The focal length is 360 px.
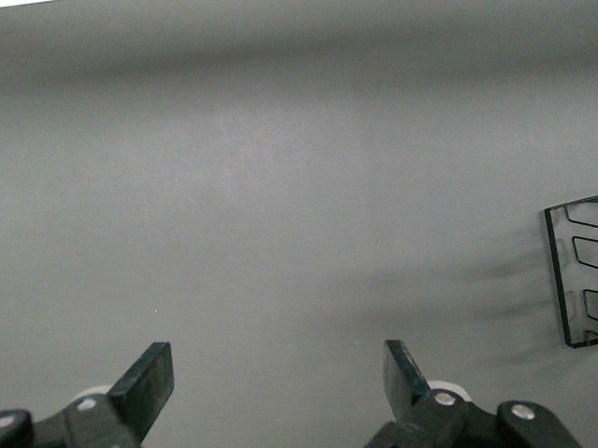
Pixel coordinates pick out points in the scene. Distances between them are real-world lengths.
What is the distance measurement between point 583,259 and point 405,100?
1.224ft

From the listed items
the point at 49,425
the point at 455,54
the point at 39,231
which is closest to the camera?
the point at 49,425

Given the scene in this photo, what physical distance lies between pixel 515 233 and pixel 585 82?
0.810ft

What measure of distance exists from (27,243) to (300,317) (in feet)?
1.504

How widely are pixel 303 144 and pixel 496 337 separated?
1.423ft

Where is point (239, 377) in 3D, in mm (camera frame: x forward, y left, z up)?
(590, 102, -245)

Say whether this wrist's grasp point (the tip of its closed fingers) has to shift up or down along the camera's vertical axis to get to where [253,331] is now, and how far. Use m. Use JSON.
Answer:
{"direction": "down", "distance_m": 0.105}

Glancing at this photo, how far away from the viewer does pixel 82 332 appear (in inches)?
23.28

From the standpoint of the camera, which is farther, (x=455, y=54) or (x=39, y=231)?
(x=39, y=231)

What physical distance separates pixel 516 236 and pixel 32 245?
772mm

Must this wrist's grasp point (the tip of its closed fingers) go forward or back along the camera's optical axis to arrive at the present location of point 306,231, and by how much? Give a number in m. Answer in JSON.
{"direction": "forward", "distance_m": 0.405}

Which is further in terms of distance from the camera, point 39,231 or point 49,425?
point 39,231

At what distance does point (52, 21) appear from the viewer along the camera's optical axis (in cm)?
55.3

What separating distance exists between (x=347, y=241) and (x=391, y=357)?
0.436 meters

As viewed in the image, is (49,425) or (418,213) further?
(418,213)

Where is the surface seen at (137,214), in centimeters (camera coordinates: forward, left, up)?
(57.3, 26.1, 2.2)

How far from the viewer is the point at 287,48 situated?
54.8 cm

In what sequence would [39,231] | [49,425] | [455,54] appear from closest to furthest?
[49,425], [455,54], [39,231]

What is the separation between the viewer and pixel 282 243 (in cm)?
57.1

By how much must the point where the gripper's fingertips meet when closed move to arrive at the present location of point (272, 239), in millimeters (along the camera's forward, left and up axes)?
(407, 36, 44)

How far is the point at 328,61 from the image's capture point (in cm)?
54.8

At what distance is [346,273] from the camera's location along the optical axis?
1.878 feet

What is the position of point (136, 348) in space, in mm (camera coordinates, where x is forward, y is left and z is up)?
(591, 271, -198)

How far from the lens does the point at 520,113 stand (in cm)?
54.6

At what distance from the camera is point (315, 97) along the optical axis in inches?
21.75

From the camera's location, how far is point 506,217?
559 mm

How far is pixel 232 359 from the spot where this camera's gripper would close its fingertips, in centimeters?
46.2
